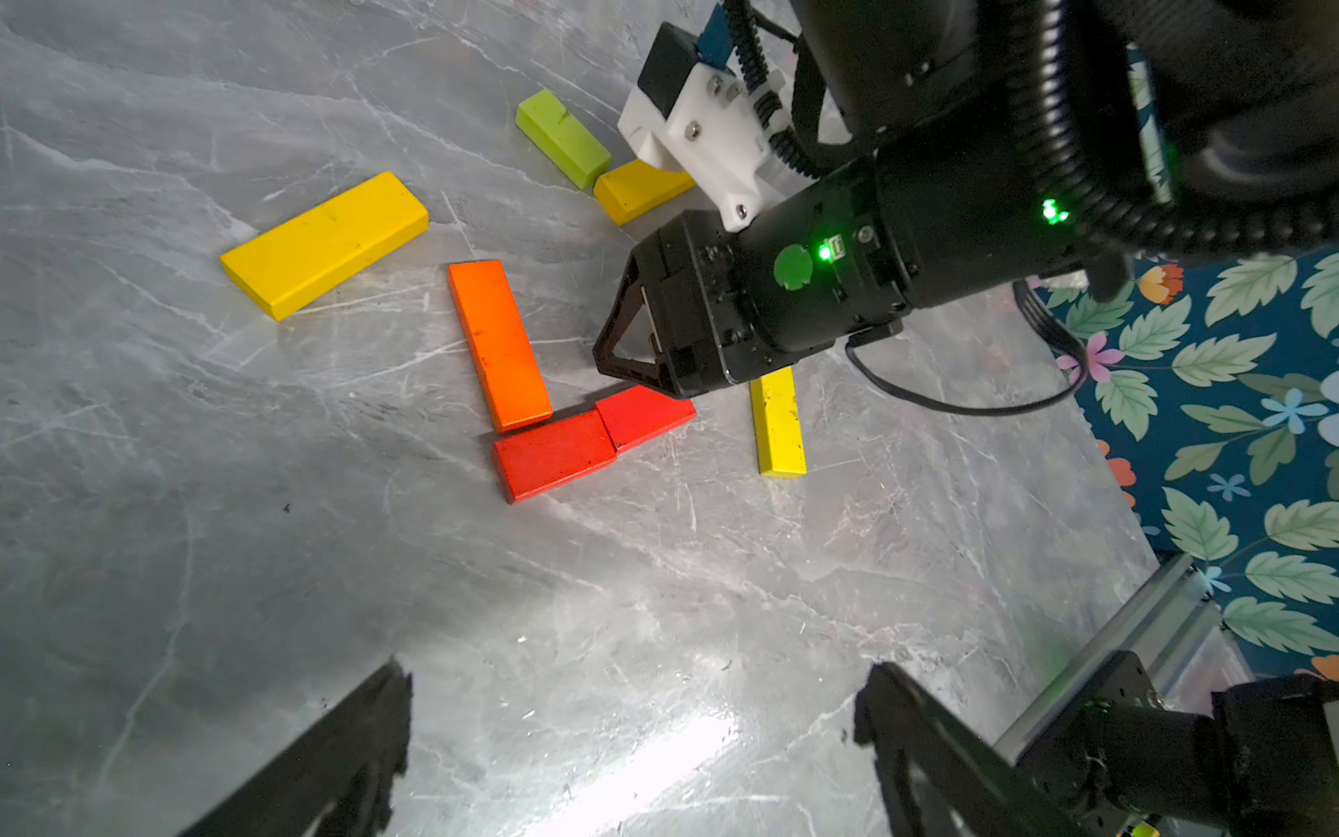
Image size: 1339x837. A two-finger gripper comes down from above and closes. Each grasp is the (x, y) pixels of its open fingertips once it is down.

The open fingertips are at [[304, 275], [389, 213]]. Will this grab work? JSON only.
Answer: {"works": false, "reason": "too_narrow"}

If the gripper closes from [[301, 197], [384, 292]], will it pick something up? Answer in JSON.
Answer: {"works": true}

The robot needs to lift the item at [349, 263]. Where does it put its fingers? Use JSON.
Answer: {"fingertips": [[298, 209], [377, 287]]}

